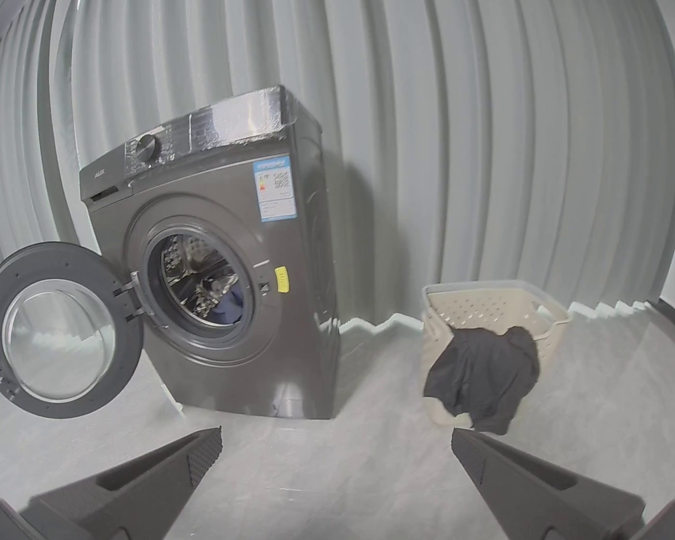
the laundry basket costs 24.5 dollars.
how far is it the basket at <492, 307> to the spot at pixel <260, 279>
Answer in m. Answer in a sentence. -> The real-world distance between the basket at <492, 307> and the spot at pixel <260, 279> is approximately 0.718 meters.
Where along the depth axis is the basket at <492, 307>, counting from the camera? Answer in m. Answer in a sentence. -> Along the camera's viewing axis, the basket at <492, 307> is 0.735 meters out.
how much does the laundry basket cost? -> the laundry basket costs 24.5 dollars.
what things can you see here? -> there's a washing machine, a basket, a dark cloth, curtains and a pair of gripper jaws.
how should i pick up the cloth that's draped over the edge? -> pinch a fold and lift gently
What is the depth value of the spot at pixel <171, 214>? Answer in m. Answer in a sentence. -> The distance between the lens and the spot at pixel <171, 214> is 0.487 meters.
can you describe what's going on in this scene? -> a dark grey front-loading washing machine stands with its round door wide open, in front of pale pleated curtains. to its right, a cream plastic basket sits on the light floor with a dark piece of cloth hanging over its side. two dark gripper jaws poke in from the bottom of the view.
